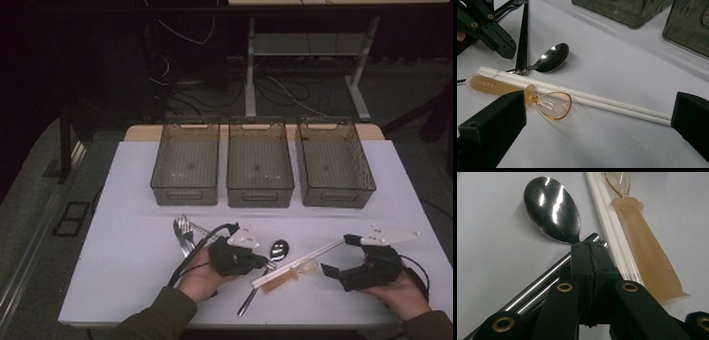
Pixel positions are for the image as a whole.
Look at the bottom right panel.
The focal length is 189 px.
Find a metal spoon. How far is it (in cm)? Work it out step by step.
Position in the image: (553, 209)
Endpoints: (536, 178), (569, 243)
Size in the image = sqrt((569 - 536)**2 + (243 - 178)**2) = 73 px
Actual size ~ 5.2 cm
Distance from the camera = focal length * actual size / size in the image = 189 * 5.2 / 73 = 13.5 cm
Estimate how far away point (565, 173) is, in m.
0.17
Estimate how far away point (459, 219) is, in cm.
13.3
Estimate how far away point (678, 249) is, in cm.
13.5
